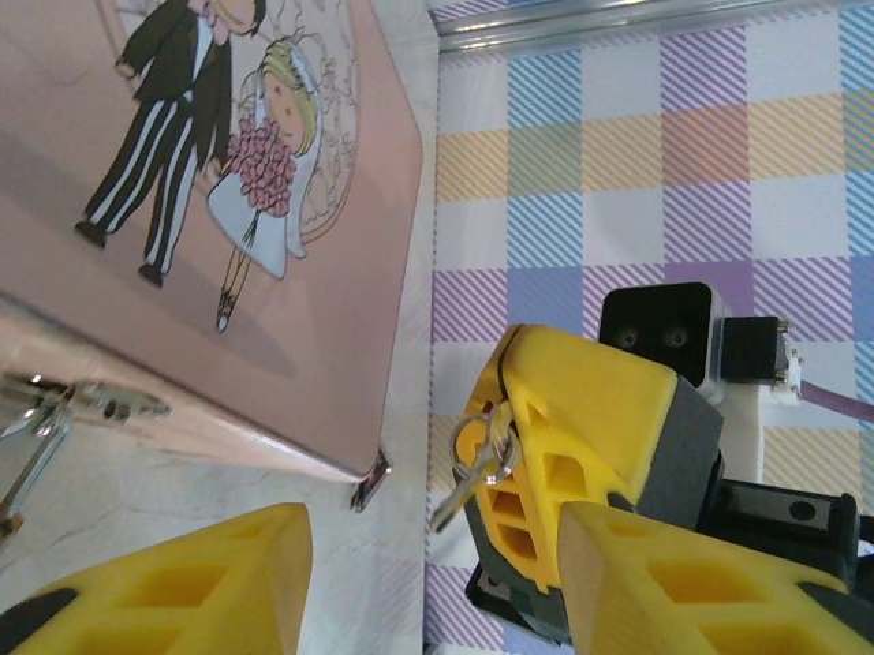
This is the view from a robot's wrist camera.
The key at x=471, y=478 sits 37 mm from the gripper's fingertips.
